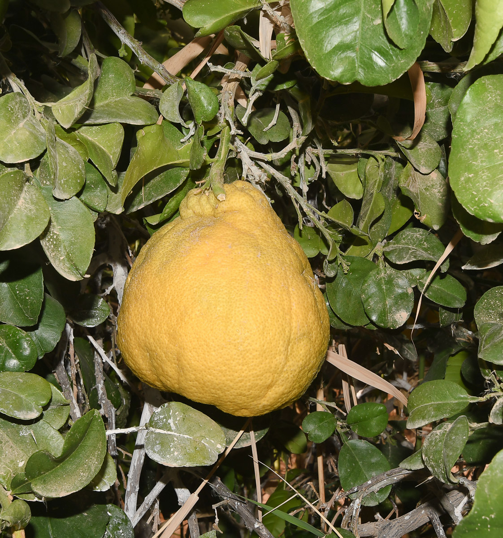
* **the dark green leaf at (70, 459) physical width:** 0.033 m
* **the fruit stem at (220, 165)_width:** 0.008 m
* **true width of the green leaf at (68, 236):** 0.030 m
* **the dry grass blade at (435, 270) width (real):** 0.003 m
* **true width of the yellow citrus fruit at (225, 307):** 0.113 m
